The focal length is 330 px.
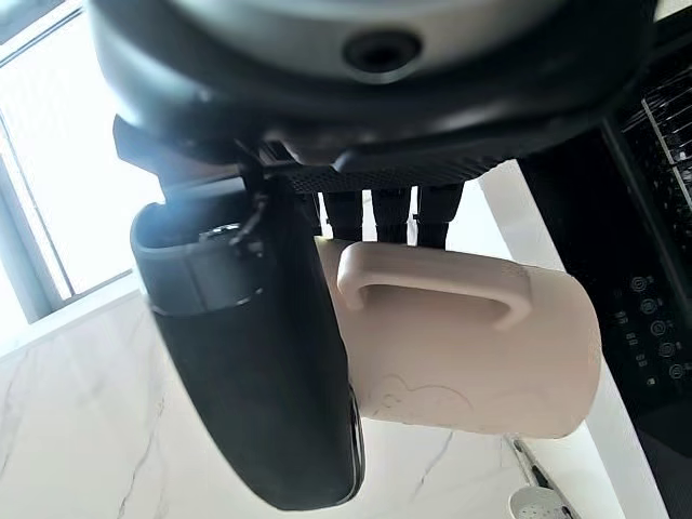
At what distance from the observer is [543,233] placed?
1.010ft

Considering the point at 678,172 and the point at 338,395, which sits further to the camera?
the point at 678,172

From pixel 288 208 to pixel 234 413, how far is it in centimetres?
4.4

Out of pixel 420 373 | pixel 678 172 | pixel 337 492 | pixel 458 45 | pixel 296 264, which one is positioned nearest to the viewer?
pixel 458 45

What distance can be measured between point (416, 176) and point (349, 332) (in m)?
0.05

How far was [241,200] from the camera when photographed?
0.06 meters

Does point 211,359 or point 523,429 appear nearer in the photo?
point 211,359

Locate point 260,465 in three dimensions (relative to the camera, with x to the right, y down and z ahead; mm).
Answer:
(-19, 44, 75)

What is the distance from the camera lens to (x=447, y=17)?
0.134 ft

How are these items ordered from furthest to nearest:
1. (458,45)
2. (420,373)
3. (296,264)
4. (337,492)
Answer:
1. (420,373)
2. (337,492)
3. (296,264)
4. (458,45)

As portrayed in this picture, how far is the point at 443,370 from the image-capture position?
0.361 feet

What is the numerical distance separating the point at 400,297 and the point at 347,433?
0.04 metres

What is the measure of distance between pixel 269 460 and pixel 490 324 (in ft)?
0.26

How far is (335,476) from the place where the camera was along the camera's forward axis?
0.08m

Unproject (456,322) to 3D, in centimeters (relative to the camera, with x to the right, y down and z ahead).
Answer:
(3.8, 1.7, 10.9)

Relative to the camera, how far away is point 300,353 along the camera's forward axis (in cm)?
6.6

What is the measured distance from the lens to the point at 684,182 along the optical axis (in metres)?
0.32

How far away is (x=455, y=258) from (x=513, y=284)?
2.1 cm

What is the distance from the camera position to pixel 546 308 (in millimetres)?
109

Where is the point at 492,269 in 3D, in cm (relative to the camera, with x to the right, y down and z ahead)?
(4.7, -0.1, 10.4)

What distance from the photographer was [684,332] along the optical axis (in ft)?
1.07

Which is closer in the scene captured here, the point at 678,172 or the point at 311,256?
the point at 311,256

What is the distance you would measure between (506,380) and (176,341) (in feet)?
0.34
